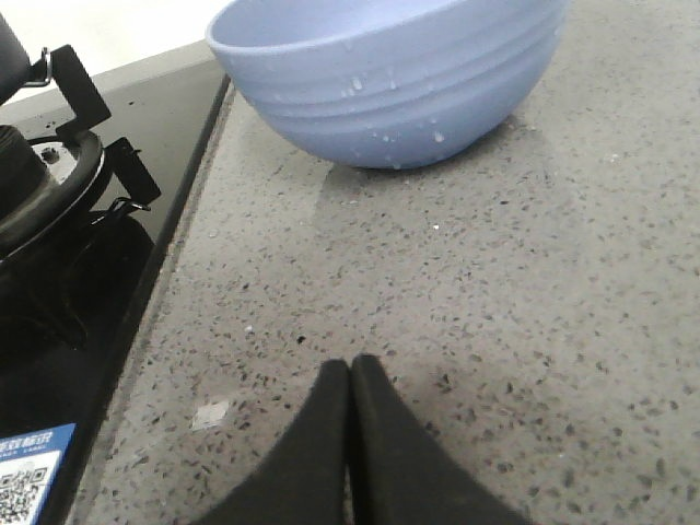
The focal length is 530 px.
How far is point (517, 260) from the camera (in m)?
0.17
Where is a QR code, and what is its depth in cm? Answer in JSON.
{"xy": [27, 470], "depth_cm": 15.6}
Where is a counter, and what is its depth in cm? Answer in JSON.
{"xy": [492, 284], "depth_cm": 16.8}
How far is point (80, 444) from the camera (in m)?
0.16
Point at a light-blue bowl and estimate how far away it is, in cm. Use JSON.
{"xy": [393, 76], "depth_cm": 15.9}
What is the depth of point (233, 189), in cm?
26.9
